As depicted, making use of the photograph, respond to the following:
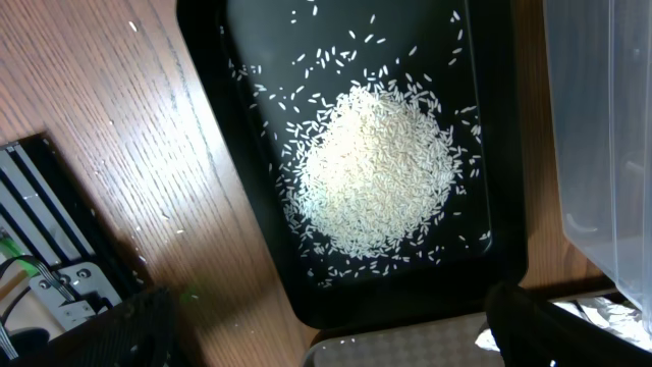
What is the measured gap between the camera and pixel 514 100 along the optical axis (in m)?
0.23

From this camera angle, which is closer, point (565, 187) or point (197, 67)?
point (197, 67)

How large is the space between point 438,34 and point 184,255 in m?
0.28

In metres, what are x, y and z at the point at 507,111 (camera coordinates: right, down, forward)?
(0.130, -0.053, 0.238)

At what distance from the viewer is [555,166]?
0.26 m

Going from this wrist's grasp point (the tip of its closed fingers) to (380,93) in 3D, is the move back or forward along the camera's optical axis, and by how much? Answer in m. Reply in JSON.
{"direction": "forward", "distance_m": 0.144}

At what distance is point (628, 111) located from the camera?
17.7 cm

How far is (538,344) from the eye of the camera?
75mm

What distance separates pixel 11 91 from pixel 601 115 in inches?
16.16

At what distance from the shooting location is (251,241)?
0.29 meters

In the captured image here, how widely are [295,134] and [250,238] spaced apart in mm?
105

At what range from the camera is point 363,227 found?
28.3 centimetres

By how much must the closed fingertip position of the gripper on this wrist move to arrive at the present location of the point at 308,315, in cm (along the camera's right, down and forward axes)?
(-1.7, 8.4, 20.1)

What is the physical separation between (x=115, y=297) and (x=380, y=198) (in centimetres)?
24.7

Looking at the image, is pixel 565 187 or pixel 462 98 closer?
pixel 462 98

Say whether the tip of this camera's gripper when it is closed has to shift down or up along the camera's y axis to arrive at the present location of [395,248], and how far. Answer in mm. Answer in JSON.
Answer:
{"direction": "down", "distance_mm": 22}

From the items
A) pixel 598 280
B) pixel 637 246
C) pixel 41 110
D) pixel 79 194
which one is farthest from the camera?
pixel 598 280

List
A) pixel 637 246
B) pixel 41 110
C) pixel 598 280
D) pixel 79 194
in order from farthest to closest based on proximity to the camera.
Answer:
pixel 598 280 → pixel 79 194 → pixel 41 110 → pixel 637 246

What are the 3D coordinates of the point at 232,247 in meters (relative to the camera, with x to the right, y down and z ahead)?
(-0.086, 0.057, 0.299)

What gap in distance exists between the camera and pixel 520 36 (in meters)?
0.23

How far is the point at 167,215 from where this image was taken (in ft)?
0.94

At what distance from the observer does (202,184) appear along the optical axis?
10.77 inches

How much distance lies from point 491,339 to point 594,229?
147 mm

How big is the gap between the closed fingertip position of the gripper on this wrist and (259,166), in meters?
0.18

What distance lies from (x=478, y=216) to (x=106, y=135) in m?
0.31

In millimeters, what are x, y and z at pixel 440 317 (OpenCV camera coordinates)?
(109, 129, 318)

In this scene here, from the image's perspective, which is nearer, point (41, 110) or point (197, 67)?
point (197, 67)
